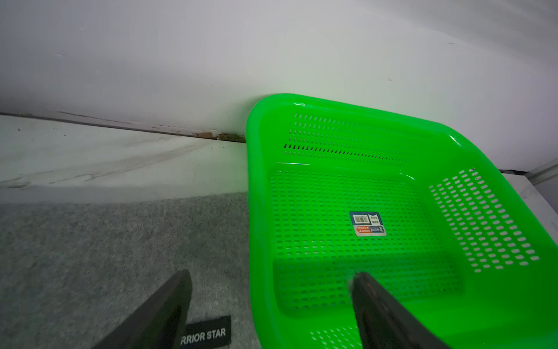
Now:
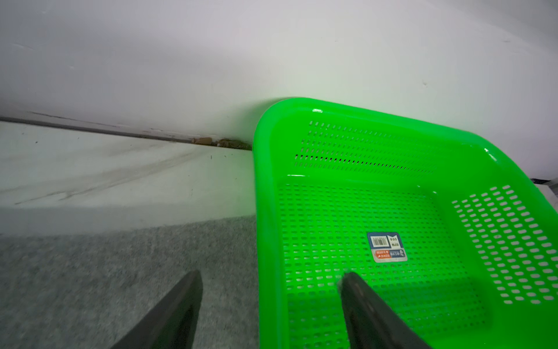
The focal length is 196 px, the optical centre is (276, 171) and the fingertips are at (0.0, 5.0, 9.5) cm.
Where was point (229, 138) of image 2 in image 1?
[227, 132]
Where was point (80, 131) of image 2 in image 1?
[101, 127]
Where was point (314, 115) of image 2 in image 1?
[297, 108]
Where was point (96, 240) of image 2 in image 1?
[119, 205]
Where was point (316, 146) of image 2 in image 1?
[302, 137]
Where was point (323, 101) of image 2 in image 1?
[304, 96]
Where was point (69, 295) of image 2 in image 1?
[100, 243]
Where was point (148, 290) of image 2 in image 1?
[162, 242]
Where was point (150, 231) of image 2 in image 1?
[162, 200]
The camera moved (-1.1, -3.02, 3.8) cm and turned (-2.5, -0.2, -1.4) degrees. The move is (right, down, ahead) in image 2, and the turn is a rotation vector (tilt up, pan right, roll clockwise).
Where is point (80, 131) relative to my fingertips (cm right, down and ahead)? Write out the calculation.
Same point in image 1: (101, 127)
Lens distortion: small
Without the rotation = (101, 127) rotated by (2.5, 0.2, 1.4) degrees = (101, 114)
Parallax in x = 101 - 80 = 21 px
Pixels from centre = 101 - 276 = -175 px
Depth = (focal length * move right - pixels from centre * move ahead) / parallax = (196 * (-1.1) - (-175) * 3.8) / 21 = (-215.6 - (-665)) / 21 = 449.4 / 21 = 21.4 cm
Right of the camera ≈ -21.5 cm
Down from the camera ≈ -4.1 cm
Offset = (right, down, depth) - fingertips = (-21.5, -4.1, 21.4) - (0.0, 5.0, 9.5) = (-21.5, -9.1, 11.9) cm
Would the fingertips close on that exact spot? no
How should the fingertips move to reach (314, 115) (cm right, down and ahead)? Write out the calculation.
Same point in image 1: (297, 108)
Lens distortion: small
Without the rotation = (297, 108) rotated by (2.5, 0.2, 1.4) degrees = (300, 99)
Parallax in y = 99 - 115 = -16 px
Pixels from centre = 99 - 171 = -72 px
Depth = (focal length * move down - pixels from centre * move ahead) / parallax = (196 * (-3.02) - (-72) * 3.8) / (-16) = (-591.92 - (-273.6)) / (-16) = -318.32 / (-16) = 19.9 cm
Right of the camera ≈ 3.9 cm
Down from the camera ≈ -5.3 cm
Offset = (right, down, depth) - fingertips = (3.9, -5.3, 19.9) - (0.0, 5.0, 9.5) = (3.9, -10.3, 10.4) cm
Would the fingertips close on that exact spot? no
